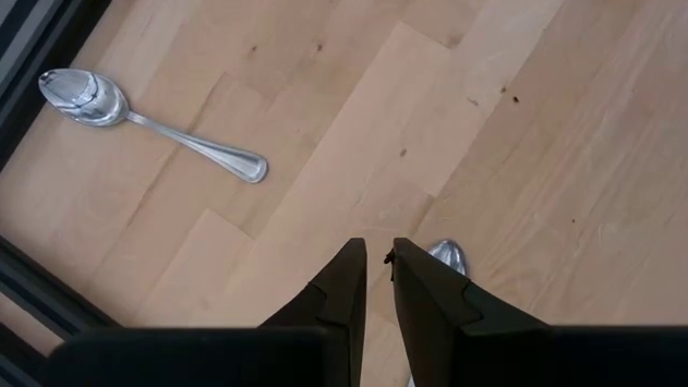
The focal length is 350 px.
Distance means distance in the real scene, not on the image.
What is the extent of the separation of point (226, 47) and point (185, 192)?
11.7 centimetres

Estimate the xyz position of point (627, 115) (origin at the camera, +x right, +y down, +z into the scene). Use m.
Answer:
(0.199, -0.055, 0.244)

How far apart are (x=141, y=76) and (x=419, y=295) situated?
29.3cm

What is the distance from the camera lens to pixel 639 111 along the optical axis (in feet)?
0.797

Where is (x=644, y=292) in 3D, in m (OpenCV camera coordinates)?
(0.206, 0.068, 0.236)

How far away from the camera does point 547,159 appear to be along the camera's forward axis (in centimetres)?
24.7

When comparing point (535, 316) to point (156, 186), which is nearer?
point (535, 316)

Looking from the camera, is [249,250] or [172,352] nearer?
[172,352]

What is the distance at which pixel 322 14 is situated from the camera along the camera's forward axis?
0.269 metres

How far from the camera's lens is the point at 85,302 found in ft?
0.892

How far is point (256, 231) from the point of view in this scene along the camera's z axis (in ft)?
0.867

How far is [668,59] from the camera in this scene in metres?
0.243

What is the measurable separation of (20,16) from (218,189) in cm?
20.1

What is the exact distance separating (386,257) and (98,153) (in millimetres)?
240

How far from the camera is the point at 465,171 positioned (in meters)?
0.252

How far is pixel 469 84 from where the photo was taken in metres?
0.255

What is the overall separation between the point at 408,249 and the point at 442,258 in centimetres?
16.4

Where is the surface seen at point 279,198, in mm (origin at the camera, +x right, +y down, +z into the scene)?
(-48, 4, 264)

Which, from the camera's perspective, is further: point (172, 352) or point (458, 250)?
point (458, 250)

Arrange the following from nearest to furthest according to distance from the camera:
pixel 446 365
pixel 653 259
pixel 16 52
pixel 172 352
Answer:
1. pixel 172 352
2. pixel 446 365
3. pixel 653 259
4. pixel 16 52

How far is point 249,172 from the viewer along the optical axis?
0.266 meters

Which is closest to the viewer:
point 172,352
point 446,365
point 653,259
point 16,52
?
point 172,352

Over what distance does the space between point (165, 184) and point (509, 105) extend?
0.265 meters
